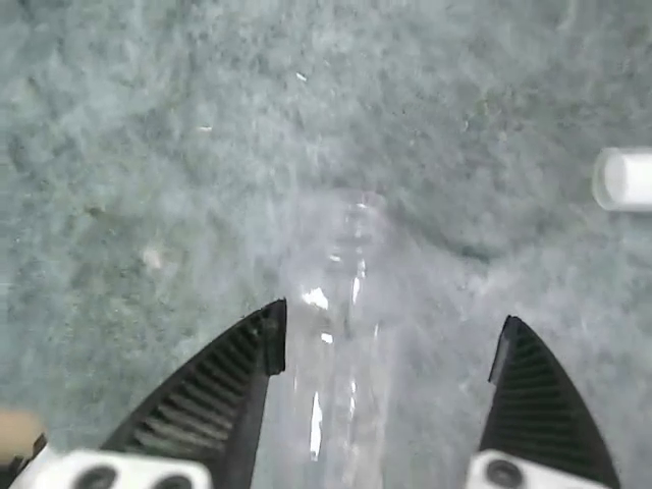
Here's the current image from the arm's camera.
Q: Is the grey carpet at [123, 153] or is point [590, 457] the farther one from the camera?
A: the grey carpet at [123, 153]
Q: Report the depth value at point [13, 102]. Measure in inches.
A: 5.6 inches
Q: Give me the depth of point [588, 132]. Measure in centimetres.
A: 13.6 centimetres
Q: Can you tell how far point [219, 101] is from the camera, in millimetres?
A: 137 millimetres
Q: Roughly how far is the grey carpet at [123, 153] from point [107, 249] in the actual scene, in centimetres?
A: 3.4 centimetres
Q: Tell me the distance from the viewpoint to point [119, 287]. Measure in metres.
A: 0.161 metres
